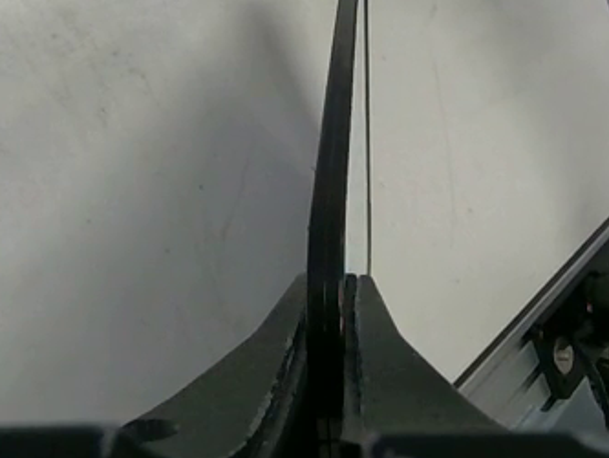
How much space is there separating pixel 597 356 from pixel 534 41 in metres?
0.286

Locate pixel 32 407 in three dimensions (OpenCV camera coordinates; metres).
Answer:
(-0.113, 0.074, 0.312)

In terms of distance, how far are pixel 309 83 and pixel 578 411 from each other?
0.373 metres

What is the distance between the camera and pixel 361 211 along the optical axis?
457 millimetres

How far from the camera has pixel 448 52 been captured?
1.780ft

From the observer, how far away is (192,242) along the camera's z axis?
37.4 cm

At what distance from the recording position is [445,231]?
512 mm

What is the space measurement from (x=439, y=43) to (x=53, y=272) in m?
0.340

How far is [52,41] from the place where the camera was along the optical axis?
339mm

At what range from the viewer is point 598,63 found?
71.6cm

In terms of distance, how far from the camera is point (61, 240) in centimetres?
33.0

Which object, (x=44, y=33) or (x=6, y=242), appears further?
(x=44, y=33)

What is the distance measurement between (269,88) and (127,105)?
9.3 centimetres

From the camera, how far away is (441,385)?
8.9cm

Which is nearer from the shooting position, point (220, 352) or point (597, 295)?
point (220, 352)

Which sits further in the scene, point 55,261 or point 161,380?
point 161,380

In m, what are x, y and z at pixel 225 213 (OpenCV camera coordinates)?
(-0.041, -0.009, 0.390)

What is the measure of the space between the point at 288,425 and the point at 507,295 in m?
0.503

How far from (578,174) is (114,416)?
0.489 metres

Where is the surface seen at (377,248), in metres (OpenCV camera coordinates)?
(0.048, 0.012, 0.464)

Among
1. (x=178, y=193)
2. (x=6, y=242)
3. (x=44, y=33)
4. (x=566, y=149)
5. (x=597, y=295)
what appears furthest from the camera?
(x=566, y=149)

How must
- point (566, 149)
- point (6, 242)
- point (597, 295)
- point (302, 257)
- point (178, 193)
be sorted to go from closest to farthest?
1. point (6, 242)
2. point (178, 193)
3. point (302, 257)
4. point (597, 295)
5. point (566, 149)

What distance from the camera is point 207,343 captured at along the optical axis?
372mm
